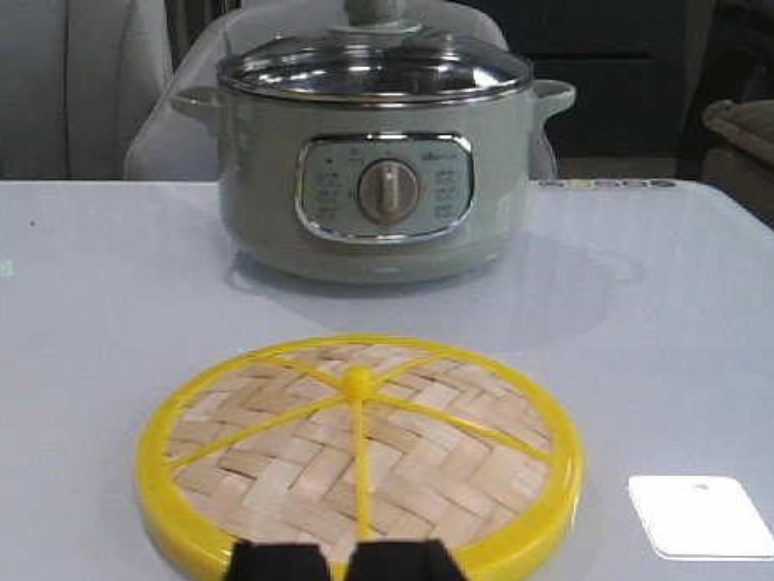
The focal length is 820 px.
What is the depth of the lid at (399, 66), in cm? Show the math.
Actual size ≈ 22.9 cm
Edges: (217, 70), (529, 64)
Size in pixels = √((529 − 217)² + (70 − 64)²) = 312 px
Distance = focal length × actual size / size in pixels = 820 × 22.9 / 312 = 60.2 cm
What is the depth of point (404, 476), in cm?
36.6
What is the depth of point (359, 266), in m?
0.579
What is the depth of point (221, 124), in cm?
60.1
